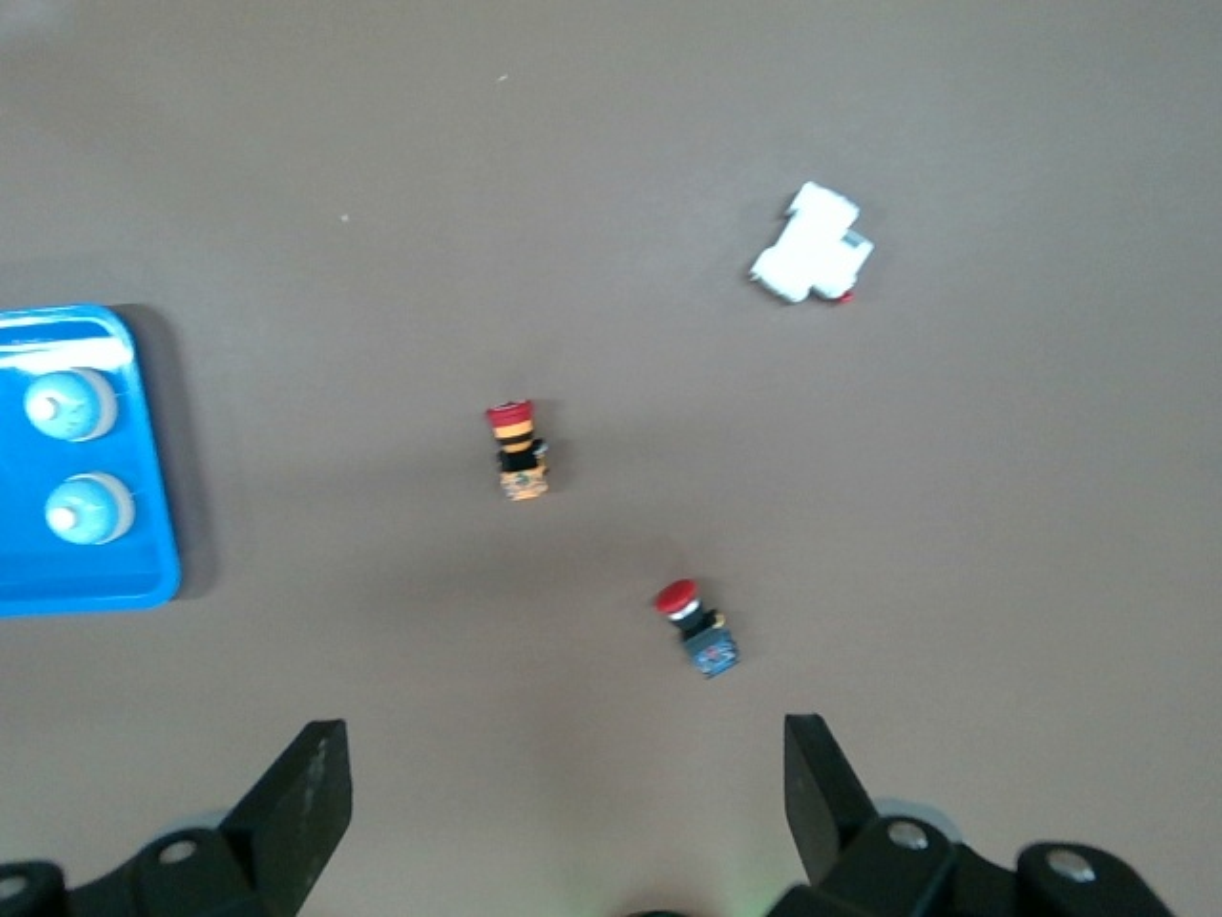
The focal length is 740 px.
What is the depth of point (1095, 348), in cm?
56.8
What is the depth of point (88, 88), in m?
0.596
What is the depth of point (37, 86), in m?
0.599
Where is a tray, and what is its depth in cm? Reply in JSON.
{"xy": [79, 583], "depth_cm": 67.6}
